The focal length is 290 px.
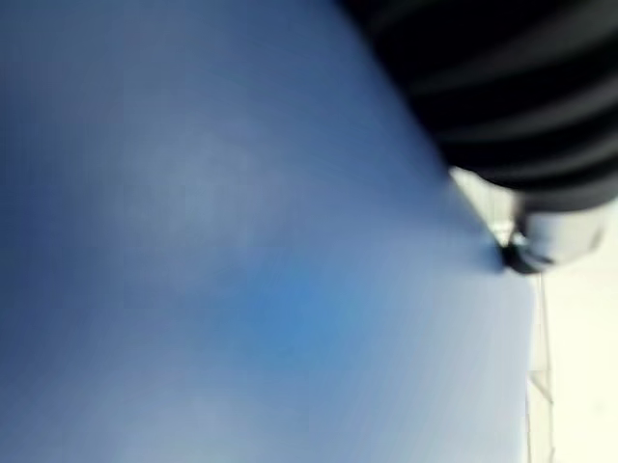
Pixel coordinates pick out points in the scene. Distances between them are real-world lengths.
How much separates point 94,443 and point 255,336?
35 millimetres

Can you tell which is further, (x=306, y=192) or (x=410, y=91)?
(x=410, y=91)

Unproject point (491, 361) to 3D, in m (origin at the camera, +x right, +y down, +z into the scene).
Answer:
(0.082, 0.058, 0.138)

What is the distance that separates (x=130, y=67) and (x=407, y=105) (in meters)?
0.113

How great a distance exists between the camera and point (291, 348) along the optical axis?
86 mm

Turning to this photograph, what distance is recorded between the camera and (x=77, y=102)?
1.49 inches

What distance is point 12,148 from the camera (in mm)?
30

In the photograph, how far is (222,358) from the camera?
6.1cm

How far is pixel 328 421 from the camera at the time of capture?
0.089 metres

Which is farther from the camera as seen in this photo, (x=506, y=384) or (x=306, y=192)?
(x=506, y=384)

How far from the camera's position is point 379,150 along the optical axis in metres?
0.128

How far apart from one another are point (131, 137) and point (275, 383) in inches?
2.94

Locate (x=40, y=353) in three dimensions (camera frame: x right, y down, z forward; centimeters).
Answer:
(-2.9, 1.2, 3.0)

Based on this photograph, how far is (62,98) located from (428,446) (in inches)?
5.72

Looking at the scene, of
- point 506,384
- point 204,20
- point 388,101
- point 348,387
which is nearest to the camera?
point 204,20

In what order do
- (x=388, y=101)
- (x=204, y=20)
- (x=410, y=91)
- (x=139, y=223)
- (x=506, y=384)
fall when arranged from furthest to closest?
(x=506, y=384) > (x=410, y=91) > (x=388, y=101) > (x=139, y=223) > (x=204, y=20)

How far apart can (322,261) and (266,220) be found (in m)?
0.050

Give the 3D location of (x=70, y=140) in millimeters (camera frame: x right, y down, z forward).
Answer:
(-37, -15, 44)

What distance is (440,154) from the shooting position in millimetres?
160

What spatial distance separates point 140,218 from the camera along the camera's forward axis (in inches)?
2.53

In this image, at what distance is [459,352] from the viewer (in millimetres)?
113

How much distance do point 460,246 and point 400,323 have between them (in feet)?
0.157

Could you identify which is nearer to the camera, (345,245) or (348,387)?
(348,387)
